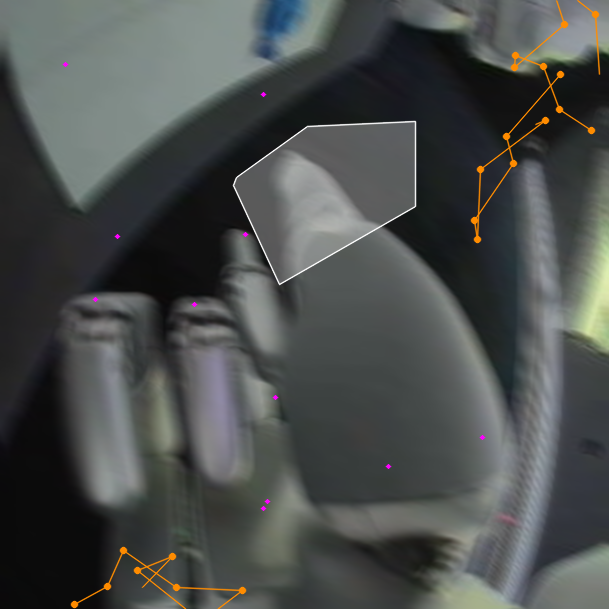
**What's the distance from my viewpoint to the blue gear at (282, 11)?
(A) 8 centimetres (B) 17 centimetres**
(B)

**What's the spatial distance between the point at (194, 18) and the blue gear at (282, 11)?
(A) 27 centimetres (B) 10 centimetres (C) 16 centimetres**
(B)

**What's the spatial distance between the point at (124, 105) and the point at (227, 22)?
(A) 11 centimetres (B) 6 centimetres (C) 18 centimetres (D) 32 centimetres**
(A)

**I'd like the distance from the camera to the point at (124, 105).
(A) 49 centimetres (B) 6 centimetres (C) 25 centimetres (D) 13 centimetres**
(D)

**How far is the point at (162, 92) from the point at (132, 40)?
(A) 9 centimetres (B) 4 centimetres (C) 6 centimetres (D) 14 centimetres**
(C)

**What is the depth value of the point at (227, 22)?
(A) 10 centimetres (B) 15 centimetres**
(B)

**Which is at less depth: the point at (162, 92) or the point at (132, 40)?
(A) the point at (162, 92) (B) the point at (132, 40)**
(B)

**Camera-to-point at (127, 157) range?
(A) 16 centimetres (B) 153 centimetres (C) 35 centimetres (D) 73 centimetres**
(A)

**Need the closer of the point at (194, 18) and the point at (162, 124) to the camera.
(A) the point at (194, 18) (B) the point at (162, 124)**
(A)

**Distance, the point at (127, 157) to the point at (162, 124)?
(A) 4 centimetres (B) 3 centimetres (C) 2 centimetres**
(A)

